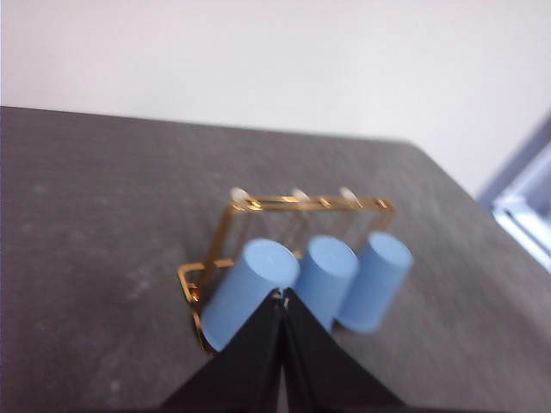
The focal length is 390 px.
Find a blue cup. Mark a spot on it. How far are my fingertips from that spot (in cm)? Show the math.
Where the fingertips would meet: pixel (285, 300), depth: about 12.3 cm
Blue cup: pixel (267, 266), depth: about 37.3 cm
Forward = object depth - fingertip depth = 37.3 - 12.3 = 25.0 cm
Right of the fingertips: about -1.5 cm
Down from the fingertips: about 2.7 cm
Distance = sqrt(forward^2 + right^2 + down^2) = sqrt(25.0^2 + (-1.5)^2 + 2.7^2) = 25.2 cm
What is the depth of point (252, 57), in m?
0.750
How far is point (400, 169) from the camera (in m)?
1.007
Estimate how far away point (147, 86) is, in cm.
70.3
